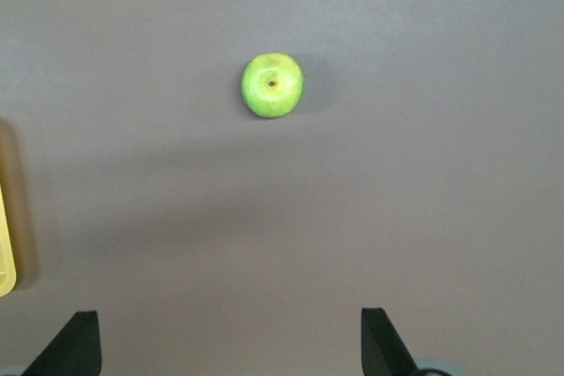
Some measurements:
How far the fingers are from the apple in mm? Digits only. 397
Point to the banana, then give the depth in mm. Not visible
